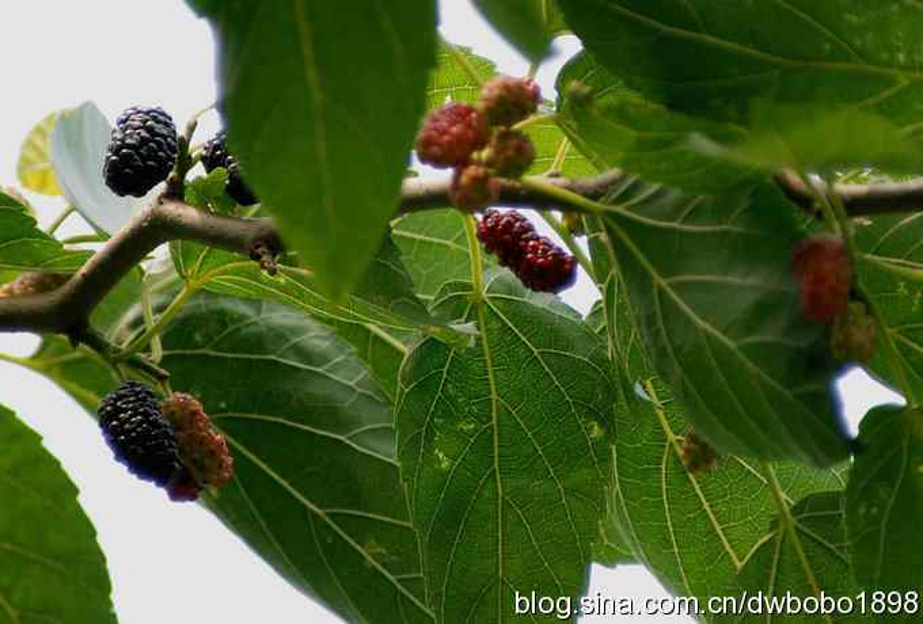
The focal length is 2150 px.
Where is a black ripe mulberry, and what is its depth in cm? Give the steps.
Location: (140, 433)
Edges: (117, 390), (167, 483)
Span in the image = √((167 - 117)² + (483 - 390)²) = 106 px
Physical span ≈ 2.4 cm
Distance from the camera = focal length × physical span / span in the image = 2150 × 2.4 / 106 = 48.7 cm
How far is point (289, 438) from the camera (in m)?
0.560
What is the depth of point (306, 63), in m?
0.344
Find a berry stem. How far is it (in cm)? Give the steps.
Location: (117, 354)
Edges: (72, 333), (167, 379)
Span in the image = √((167 - 72)² + (379 - 333)²) = 106 px
Physical span ≈ 2.5 cm
Distance from the camera = focal length × physical span / span in the image = 2150 × 2.5 / 106 = 50.7 cm
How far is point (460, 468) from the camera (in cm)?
49.4
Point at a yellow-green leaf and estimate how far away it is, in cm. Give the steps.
Location: (38, 159)
Edges: (37, 191), (40, 121)
Span in the image = √((40 - 37)² + (191 - 121)²) = 70 px
Physical span ≈ 2.2 cm
Distance from the camera = focal length × physical span / span in the image = 2150 × 2.2 / 70 = 67.6 cm
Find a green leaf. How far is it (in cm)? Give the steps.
Location: (677, 495)
Edges: (591, 240), (737, 590)
Span in the image = √((737 - 591)² + (590 - 240)²) = 379 px
Physical span ≈ 9.2 cm
Distance from the camera = focal length × physical span / span in the image = 2150 × 9.2 / 379 = 52.2 cm
